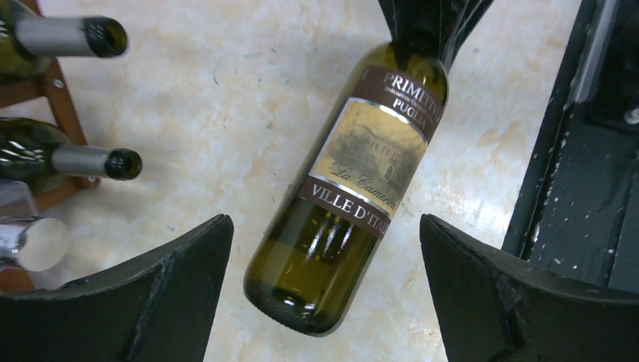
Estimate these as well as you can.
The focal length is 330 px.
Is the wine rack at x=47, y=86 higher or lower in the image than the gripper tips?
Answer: higher
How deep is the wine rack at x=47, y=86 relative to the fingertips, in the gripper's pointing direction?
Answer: 18.9 cm
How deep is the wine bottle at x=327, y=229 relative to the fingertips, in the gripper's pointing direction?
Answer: 2.0 cm
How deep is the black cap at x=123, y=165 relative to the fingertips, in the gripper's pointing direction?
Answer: 10.9 cm
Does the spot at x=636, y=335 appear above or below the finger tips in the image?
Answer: below
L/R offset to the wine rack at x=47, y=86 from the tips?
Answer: left 26.9 cm
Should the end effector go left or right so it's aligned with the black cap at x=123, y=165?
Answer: left
